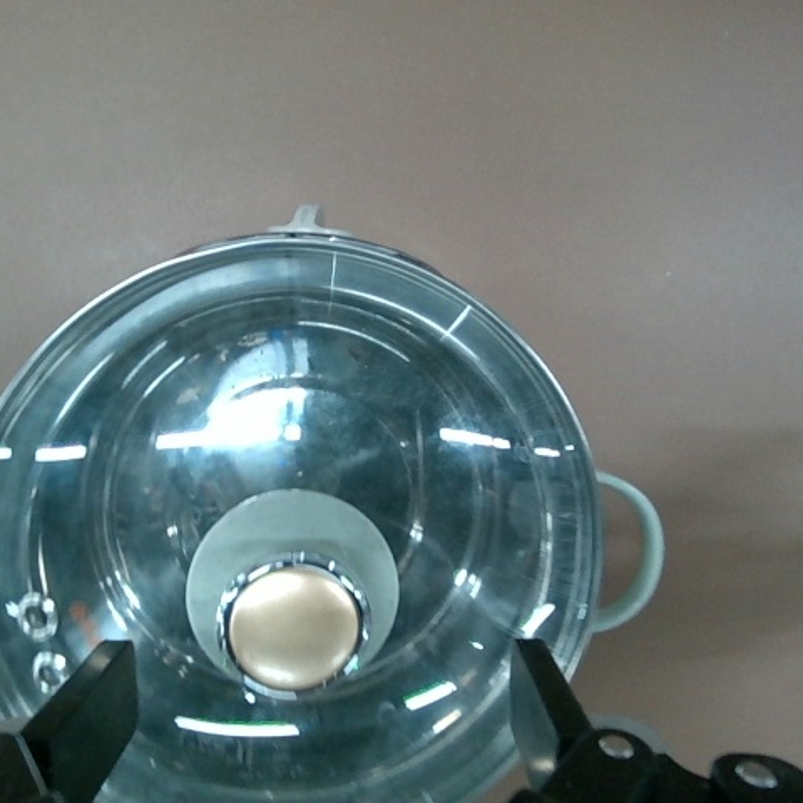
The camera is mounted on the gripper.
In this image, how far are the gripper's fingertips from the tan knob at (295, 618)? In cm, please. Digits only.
3.1
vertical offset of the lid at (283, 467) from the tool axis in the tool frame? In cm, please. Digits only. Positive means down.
-3.1
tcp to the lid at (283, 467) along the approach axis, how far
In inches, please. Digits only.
3.7
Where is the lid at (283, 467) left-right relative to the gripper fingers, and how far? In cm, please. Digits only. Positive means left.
2.2
